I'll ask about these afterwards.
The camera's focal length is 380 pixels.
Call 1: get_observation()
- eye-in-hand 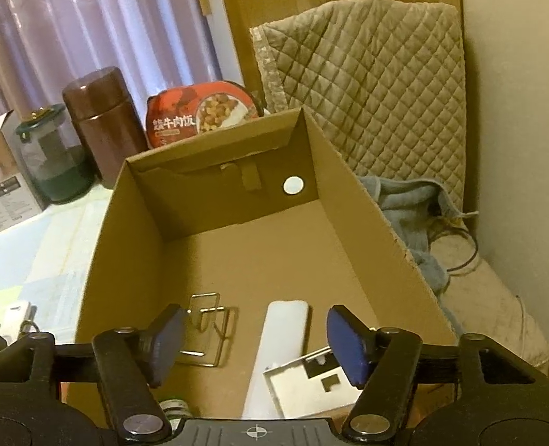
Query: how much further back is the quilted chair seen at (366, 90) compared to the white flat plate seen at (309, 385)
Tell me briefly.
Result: by 0.411 metres
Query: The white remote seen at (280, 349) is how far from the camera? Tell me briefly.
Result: 0.325 metres or so.
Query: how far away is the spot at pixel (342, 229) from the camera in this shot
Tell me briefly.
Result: Estimated at 0.393 metres.
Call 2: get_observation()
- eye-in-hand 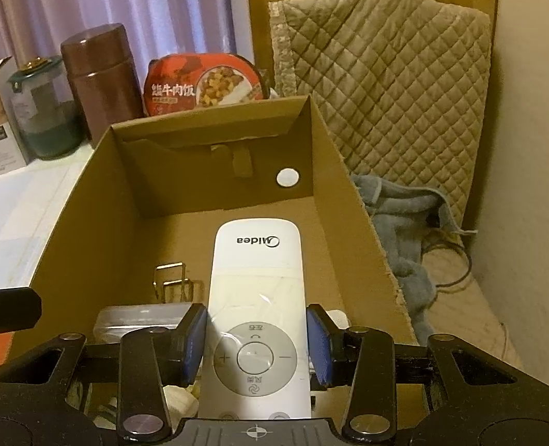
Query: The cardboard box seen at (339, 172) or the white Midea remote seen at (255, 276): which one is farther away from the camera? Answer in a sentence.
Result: I'd go with the cardboard box.
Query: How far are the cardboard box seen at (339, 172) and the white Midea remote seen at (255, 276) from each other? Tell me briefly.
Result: roughly 0.162 metres
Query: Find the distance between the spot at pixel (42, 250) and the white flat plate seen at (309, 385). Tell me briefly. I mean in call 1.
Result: Roughly 0.486 metres in a straight line.
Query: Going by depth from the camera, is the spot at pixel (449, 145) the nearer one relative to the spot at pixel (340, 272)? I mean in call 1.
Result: No.
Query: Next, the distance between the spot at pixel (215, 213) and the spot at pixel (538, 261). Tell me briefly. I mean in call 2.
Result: Just about 0.636 metres.
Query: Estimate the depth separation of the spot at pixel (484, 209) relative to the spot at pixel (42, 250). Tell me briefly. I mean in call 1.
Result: Around 0.332 metres, I think.
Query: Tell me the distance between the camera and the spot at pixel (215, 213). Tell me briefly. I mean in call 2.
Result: Somewhere near 0.444 metres.
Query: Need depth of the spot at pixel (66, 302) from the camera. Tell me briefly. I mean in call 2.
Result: 0.245 metres from the camera.
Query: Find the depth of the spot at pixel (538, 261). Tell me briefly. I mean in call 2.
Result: About 0.643 metres.
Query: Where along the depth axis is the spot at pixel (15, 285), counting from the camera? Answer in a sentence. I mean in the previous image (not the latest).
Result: I'd estimate 0.480 metres.
